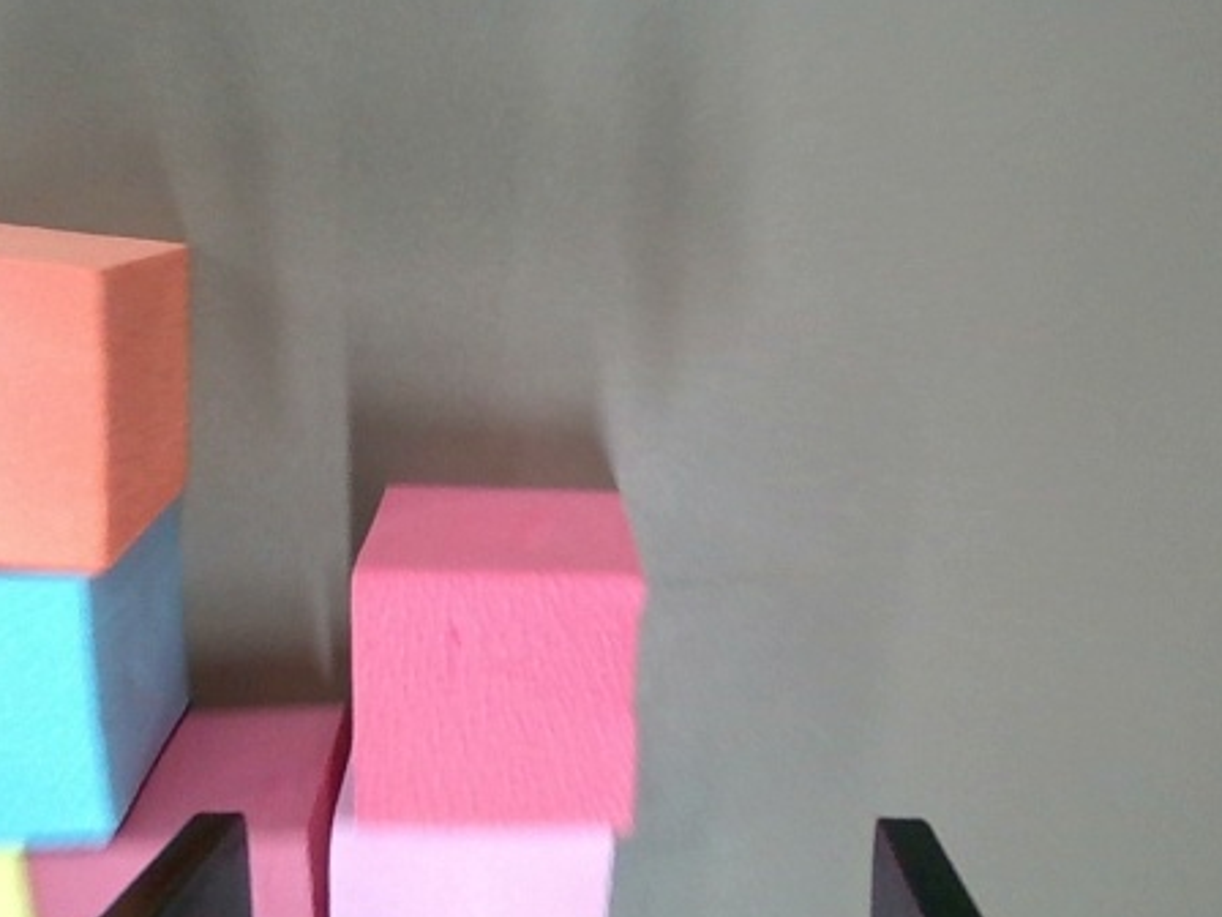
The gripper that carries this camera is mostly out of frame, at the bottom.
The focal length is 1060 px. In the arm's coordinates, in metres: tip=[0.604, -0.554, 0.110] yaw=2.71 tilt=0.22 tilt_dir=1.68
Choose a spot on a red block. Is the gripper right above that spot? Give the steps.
Red block: pixel (495, 596)
Going straight down, the gripper lands at: (547, 720)
Offset right in the image ≈ -0.008 m
Offset up in the image ≈ 0.027 m
Image right, in the arm's axes = (cos(yaw), sin(yaw)) = (cos(2.71), sin(2.71)) = (-0.908, 0.418)
Image up, in the arm's axes = (-sin(yaw), cos(yaw)) = (-0.418, -0.908)
Move = offset right × image right + offset up × image up = -0.008 × (-0.908, 0.418) + 0.027 × (-0.418, -0.908) = (-0.004, -0.028) m
New position = tip + move = (0.604, -0.554) + (-0.004, -0.028) = (0.600, -0.582) m
Length of the move = √((-0.004)² + (-0.028)²) = 0.028 m
Lined up (within 0.02 m)? 0.028 ≥ 0.02, so no
